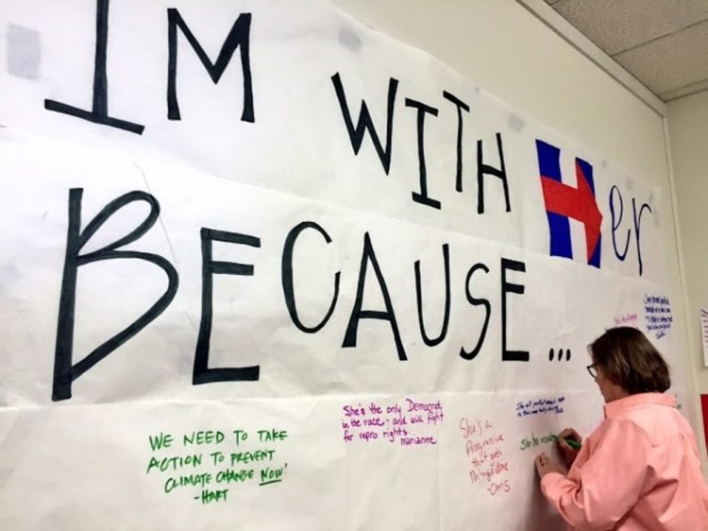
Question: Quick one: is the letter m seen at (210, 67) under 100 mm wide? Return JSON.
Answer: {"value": false}

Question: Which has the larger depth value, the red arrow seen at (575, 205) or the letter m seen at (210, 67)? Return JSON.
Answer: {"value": "red arrow"}

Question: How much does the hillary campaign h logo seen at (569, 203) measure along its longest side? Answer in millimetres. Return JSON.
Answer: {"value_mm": 430}

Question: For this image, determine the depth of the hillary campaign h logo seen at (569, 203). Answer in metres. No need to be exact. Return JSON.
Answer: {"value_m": 3.32}

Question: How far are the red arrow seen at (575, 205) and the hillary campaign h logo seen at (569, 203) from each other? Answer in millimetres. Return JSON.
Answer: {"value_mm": 38}

